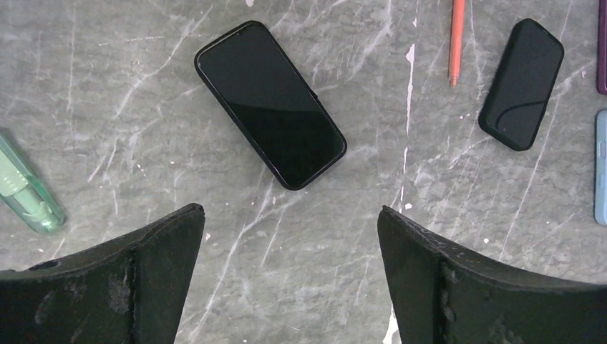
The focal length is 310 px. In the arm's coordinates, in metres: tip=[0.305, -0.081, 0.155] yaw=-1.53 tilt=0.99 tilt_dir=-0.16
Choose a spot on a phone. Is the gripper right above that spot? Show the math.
Phone: at (249, 74)
Where the gripper would land: (251, 203)
Error right in the image ≈ -0.007 m
Error up in the image ≈ 0.114 m
Image right, in the arm's axes = (cos(yaw), sin(yaw)) = (cos(-1.53), sin(-1.53)) = (0.041, -0.999)
Image up, in the arm's axes = (-sin(yaw), cos(yaw)) = (0.999, 0.041)
Move = error right · image right + error up · image up = -0.007 · (0.041, -0.999) + 0.114 · (0.999, 0.041) = (0.114, 0.012) m
Goal = tip + move = (0.305, -0.081) + (0.114, 0.012) = (0.419, -0.069) m
Length of the move = √(0.114² + 0.012²) = 0.115 m
Lined up (within 0.02 m)? 0.115 ≥ 0.02, so no
